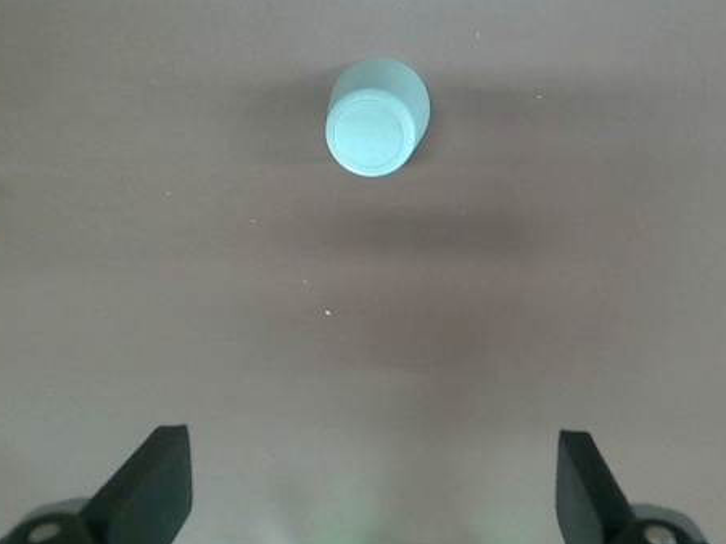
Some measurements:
### Operator check: the pale green cup seen at <375, 118> left or right of TCP?
Left

### Is the pale green cup seen at <375, 118> still farther away than 0.1 m along the line the tool tip is pointing?
Yes

